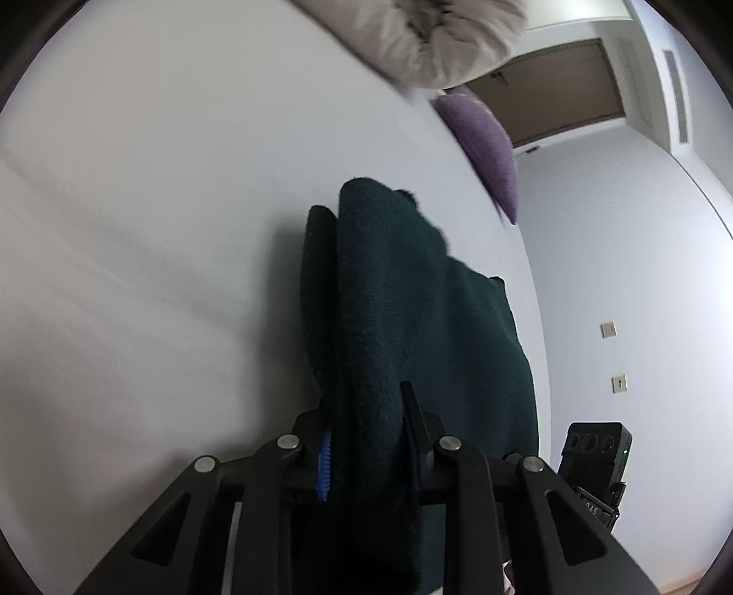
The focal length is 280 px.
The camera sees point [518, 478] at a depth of 0.07 metres.
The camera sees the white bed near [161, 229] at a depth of 0.09 metres.
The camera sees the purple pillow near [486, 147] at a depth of 0.59 metres.
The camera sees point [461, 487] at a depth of 0.06 metres.
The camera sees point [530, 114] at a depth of 1.72 metres.
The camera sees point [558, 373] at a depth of 1.28 metres.
